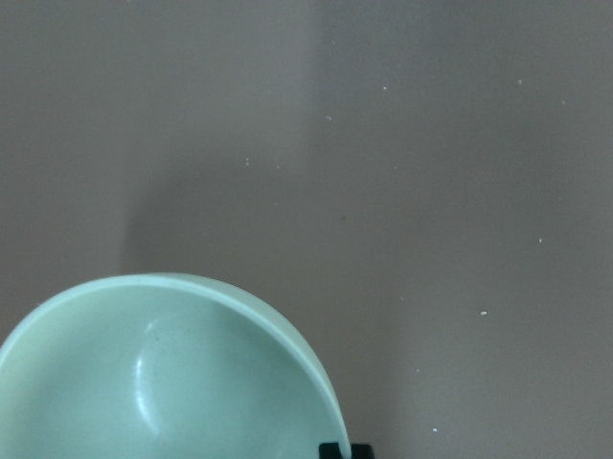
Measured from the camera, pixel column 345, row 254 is 10 inches away.
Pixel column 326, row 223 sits 10 inches from the camera.
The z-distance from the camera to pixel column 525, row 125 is 9 inches.
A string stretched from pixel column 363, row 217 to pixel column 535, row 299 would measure 4 inches.
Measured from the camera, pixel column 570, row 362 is 9 inches away.
